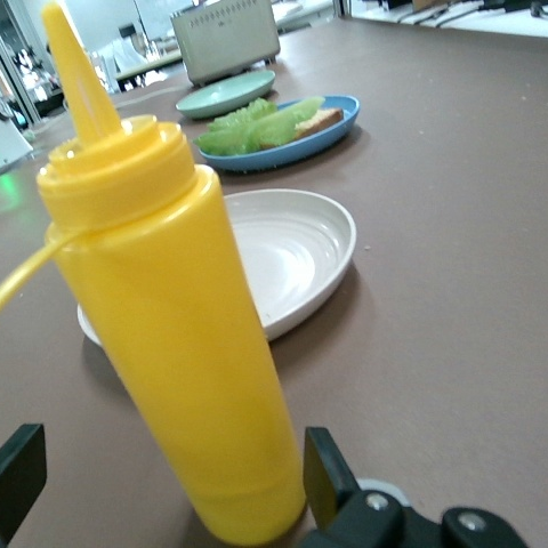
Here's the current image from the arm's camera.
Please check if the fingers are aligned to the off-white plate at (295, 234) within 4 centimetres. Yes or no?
no
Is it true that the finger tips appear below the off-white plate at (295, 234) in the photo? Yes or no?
yes
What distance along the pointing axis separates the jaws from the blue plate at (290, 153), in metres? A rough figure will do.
0.32 metres
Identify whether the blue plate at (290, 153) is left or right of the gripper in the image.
right
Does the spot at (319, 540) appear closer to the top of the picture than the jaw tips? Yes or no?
no
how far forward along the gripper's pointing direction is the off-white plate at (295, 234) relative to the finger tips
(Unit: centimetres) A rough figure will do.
17 centimetres
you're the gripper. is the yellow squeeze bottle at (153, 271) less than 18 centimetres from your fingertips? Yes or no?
yes
